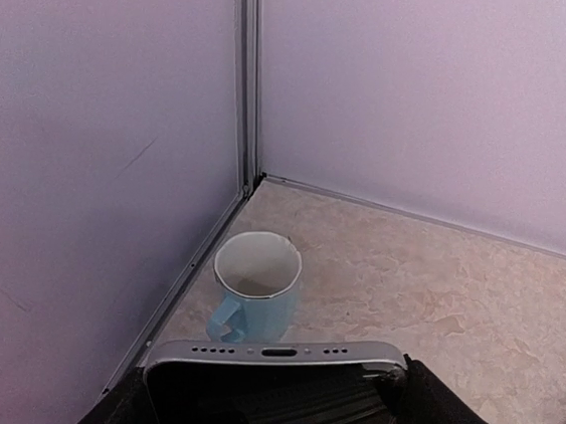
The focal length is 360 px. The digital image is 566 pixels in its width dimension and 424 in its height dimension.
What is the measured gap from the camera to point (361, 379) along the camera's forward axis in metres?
0.08

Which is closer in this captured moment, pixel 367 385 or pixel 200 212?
pixel 367 385

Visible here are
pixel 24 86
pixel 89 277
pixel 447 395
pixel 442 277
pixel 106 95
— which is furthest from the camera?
pixel 442 277

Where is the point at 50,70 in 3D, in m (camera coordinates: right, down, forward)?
(-0.171, -0.105, 0.209)

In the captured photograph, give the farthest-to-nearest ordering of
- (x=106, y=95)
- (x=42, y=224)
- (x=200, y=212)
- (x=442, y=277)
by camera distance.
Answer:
(x=200, y=212), (x=442, y=277), (x=106, y=95), (x=42, y=224)

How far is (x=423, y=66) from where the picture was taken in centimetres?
43.9

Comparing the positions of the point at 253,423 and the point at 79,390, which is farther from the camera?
the point at 79,390

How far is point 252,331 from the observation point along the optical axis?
0.34 metres

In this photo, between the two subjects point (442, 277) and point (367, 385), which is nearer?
point (367, 385)

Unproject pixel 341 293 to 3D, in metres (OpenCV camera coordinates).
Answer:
(0.074, 0.104, 0.440)

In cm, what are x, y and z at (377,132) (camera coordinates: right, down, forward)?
(14.6, -12.2, 52.5)

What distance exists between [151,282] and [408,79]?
1.450 feet

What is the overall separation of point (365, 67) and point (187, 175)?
29.0 cm

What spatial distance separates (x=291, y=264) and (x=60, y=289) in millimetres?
221

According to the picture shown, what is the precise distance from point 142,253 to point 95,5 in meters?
0.27

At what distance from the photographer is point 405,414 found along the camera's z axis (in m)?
0.08

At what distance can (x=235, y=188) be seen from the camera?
618 mm

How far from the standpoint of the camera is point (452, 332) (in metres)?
0.40

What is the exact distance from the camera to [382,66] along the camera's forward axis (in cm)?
46.0

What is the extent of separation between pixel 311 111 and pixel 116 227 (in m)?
0.34

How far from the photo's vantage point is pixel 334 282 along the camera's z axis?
453 mm

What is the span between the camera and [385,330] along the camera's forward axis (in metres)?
0.40

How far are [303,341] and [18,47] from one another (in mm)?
389
